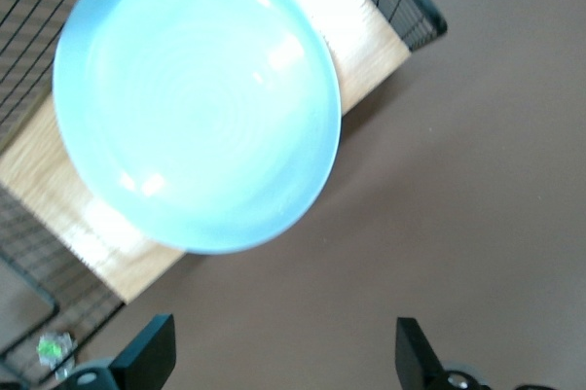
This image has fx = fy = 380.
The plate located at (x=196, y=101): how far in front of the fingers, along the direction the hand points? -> About 9.9 centimeters, forward only.
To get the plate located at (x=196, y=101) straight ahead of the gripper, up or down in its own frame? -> It's up in the gripper's frame.
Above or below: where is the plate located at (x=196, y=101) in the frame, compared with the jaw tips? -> The plate located at (x=196, y=101) appears above the jaw tips in the frame.
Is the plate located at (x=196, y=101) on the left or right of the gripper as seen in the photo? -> For the plate located at (x=196, y=101), it's left.
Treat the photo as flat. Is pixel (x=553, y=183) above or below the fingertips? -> In the photo, pixel (x=553, y=183) is above the fingertips.
